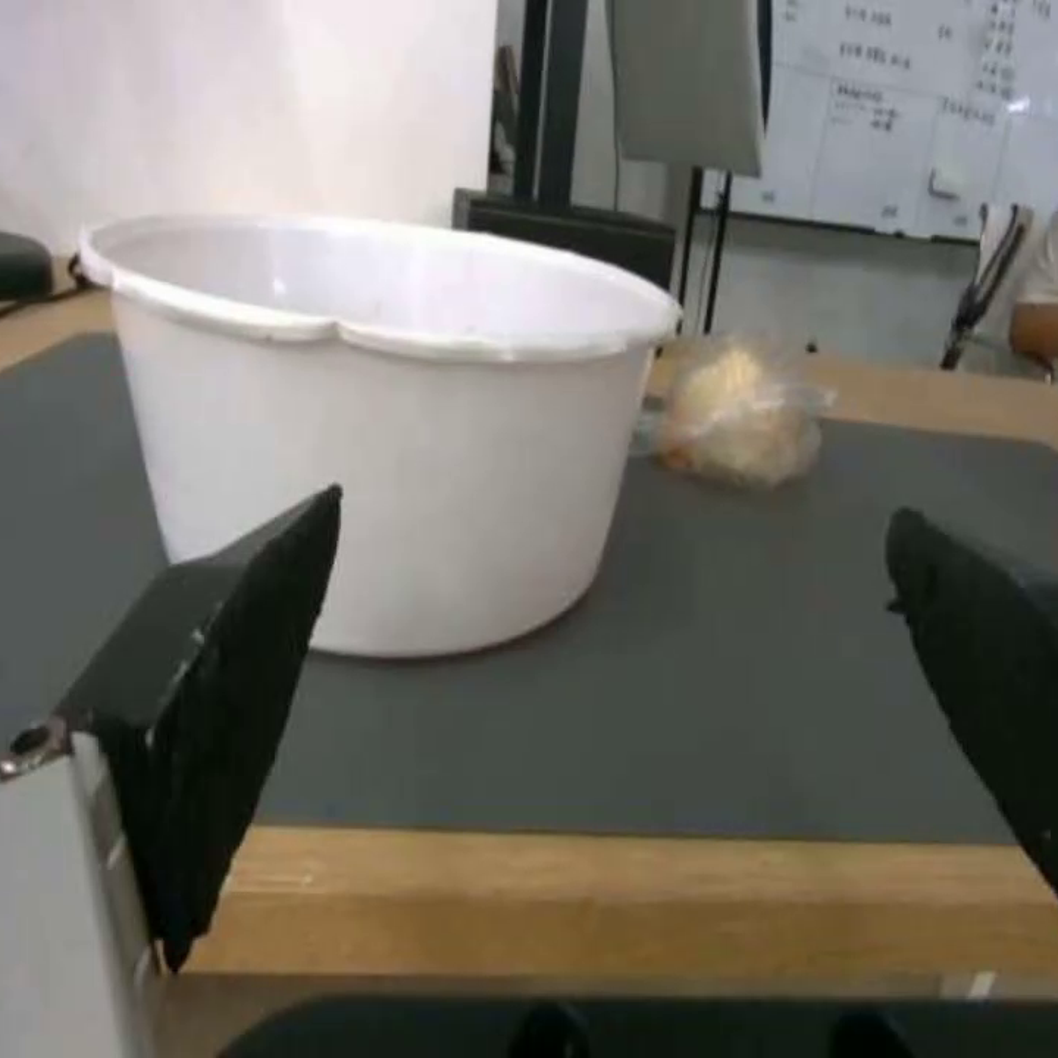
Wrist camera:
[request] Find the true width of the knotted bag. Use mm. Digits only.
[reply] 94
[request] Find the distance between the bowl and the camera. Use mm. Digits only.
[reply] 208
